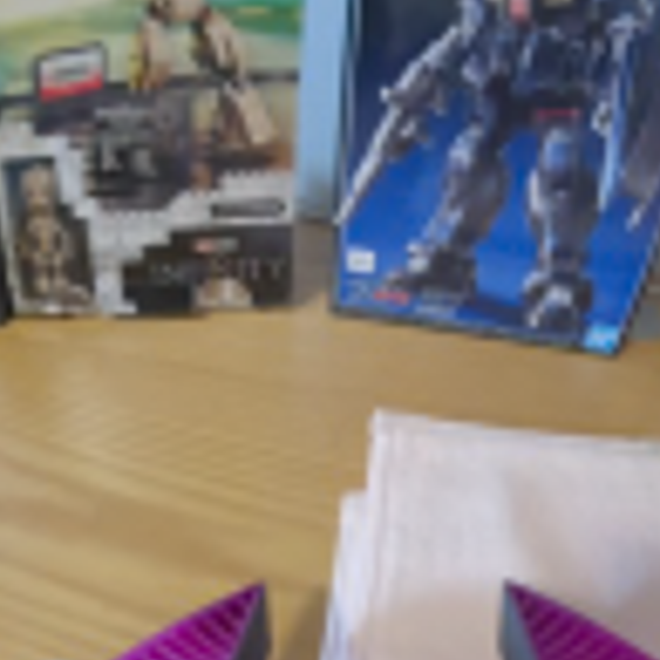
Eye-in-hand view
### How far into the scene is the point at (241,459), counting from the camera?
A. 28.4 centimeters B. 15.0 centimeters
A

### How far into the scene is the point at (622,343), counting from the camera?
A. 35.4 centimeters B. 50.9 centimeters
A

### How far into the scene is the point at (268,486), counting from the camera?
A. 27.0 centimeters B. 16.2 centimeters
A

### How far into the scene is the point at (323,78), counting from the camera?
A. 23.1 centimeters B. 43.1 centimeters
B

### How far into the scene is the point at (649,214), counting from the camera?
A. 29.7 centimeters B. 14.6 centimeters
A

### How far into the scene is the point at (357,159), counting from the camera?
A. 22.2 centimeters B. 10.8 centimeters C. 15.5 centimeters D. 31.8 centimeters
D

